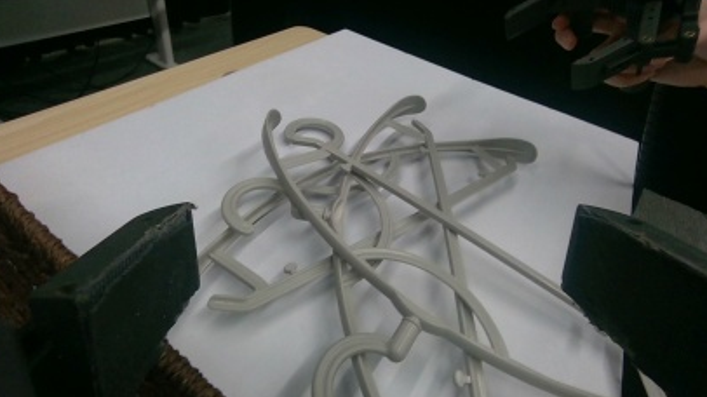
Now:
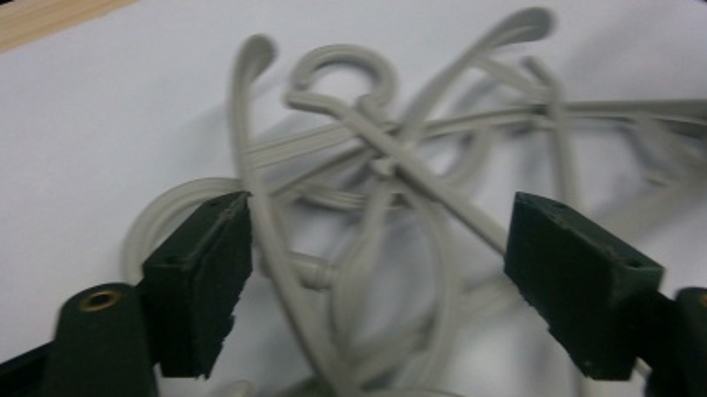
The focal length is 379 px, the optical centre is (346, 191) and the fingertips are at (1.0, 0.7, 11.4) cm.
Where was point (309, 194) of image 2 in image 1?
[307, 188]
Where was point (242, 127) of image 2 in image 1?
[275, 149]
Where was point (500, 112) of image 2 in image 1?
[402, 148]
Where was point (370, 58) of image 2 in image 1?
[326, 124]
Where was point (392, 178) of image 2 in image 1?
[351, 173]
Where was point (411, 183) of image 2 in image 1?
[364, 177]
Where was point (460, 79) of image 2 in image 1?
[380, 132]
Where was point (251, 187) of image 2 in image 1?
[287, 177]
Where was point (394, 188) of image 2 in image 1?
[353, 180]
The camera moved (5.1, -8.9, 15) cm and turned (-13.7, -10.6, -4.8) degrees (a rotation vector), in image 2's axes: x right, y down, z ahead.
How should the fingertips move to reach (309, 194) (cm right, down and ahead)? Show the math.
Same point in image 1: (307, 188)
Lens distortion: small
Corrected for the turn = (307, 188) rotated by (13.7, 10.6, 4.8) degrees = (382, 95)
Shift in y = 95 − 194 = -99 px
Pixels from centre = 95 − 191 = -96 px
Depth = (focal length × move down − pixels from centre × move ahead) ÷ shift = (379 × (-8.9) − (-96) × 15) ÷ (-99) = (-3373.1 − (-1440)) ÷ (-99) = -1933.1 ÷ (-99) = 19.5 cm
Right of the camera = (x − centre x) × depth ÷ focal length = (309 − 346) × 19.5 ÷ 379 = -1.9 cm
Down from the camera = (y − centre y) × depth ÷ focal length = (194 − 191) × 19.5 ÷ 379 = 0.2 cm
Offset = (right, down, depth) − fingertips = (-1.9, 0.2, 19.5) − (1.0, 0.7, 11.4) = (-2.9, -0.5, 8.1) cm
If I closed now, would that point be between the fingertips? no
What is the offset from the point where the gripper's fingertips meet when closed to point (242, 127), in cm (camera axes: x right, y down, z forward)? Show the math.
Same point in image 1: (275, 149)
Lens distortion: small
Corrected for the turn = (275, 149) rotated by (13.7, 10.6, 4.8) degrees = (352, 51)
Shift in x = 352 − 242 = 110 px
Pixels from centre = 352 − 346 = 6 px
Depth = (focal length × move right − pixels from centre × move ahead) ÷ shift = (379 × 5.1 − 6 × 15) ÷ 110 = (1932.9 − 90) ÷ 110 = 1842.9 ÷ 110 = 16.8 cm
Right of the camera = (x − centre x) × depth ÷ focal length = (242 − 346) × 16.8 ÷ 379 = -4.6 cm
Down from the camera = (y − centre y) × depth ÷ focal length = (127 − 191) × 16.8 ÷ 379 = -2.8 cm
Offset = (right, down, depth) − fingertips = (-4.6, -2.8, 16.8) − (1.0, 0.7, 11.4) = (-5.6, -3.5, 5.4) cm
If I closed now, would that point be between the fingertips? no
